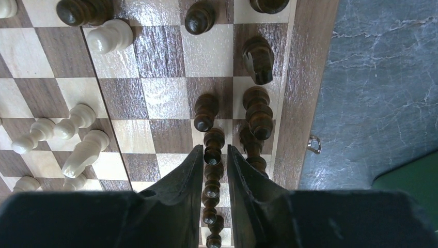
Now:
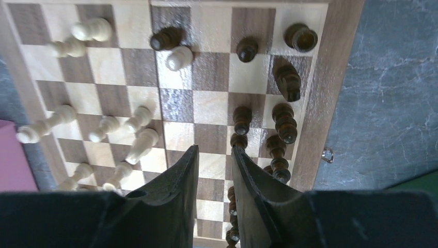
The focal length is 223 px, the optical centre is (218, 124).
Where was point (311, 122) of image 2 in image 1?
[292, 108]
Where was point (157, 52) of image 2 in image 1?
[83, 30]
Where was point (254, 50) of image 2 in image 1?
[206, 17]
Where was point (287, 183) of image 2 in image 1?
[273, 181]
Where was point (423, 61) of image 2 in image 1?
[424, 22]
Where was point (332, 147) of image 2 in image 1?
[319, 134]
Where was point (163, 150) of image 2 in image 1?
[118, 153]
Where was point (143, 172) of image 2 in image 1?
[100, 181]
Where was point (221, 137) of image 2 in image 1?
[185, 134]
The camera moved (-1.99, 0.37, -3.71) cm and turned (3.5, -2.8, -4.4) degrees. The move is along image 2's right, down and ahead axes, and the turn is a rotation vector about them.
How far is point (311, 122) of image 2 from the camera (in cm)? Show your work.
In image 1: (292, 108)
Lens distortion: small
Corrected for the turn = (292, 108) rotated by (-3.5, 2.8, 4.4) degrees = (305, 128)
Shift in x = 305 − 311 = -6 px, too small to triangulate
Depth by eye ≈ 18.3 cm
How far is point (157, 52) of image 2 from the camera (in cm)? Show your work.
In image 1: (83, 30)
Lens distortion: small
Corrected for the turn = (83, 30) rotated by (-3.5, 2.8, 4.4) degrees = (107, 39)
Shift in x = 107 − 157 = -50 px
Pixels from centre = 107 − 218 = -111 px
Depth = (focal length × move right − pixels from centre × move ahead) / shift = (223 × (-1.99) − (-111) × (-3.71)) / (-50) = (-443.77 − 411.81) / (-50) = -855.58 / (-50) = 17.1 cm
